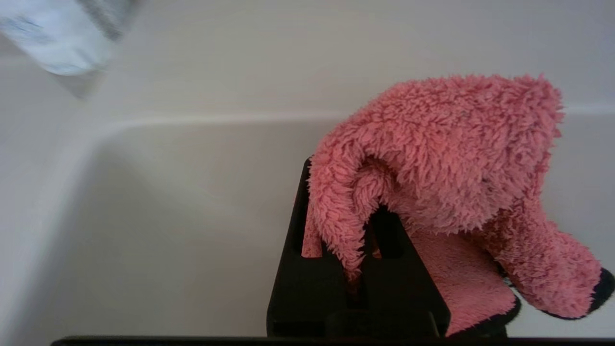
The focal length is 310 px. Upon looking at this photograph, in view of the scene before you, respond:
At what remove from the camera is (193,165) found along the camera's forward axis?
179mm

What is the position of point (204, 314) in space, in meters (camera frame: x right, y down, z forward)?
(-0.053, 0.069, 0.157)

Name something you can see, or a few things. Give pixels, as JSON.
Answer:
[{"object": "fuzzy towel", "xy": [446, 154]}]

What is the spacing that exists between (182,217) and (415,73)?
0.475 feet

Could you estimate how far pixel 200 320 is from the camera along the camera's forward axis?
0.507 feet

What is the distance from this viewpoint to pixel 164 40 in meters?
0.21

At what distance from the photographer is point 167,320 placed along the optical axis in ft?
0.49

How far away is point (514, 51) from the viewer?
15.6 centimetres

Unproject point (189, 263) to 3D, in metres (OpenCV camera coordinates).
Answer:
(-0.062, 0.045, 0.163)

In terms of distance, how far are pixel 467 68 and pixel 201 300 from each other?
178 mm

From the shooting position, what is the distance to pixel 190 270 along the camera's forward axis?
0.531 feet

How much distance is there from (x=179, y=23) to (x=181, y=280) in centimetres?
17.0

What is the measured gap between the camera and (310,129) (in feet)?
0.54

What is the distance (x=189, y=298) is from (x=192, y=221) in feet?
0.13

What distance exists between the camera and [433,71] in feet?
0.52
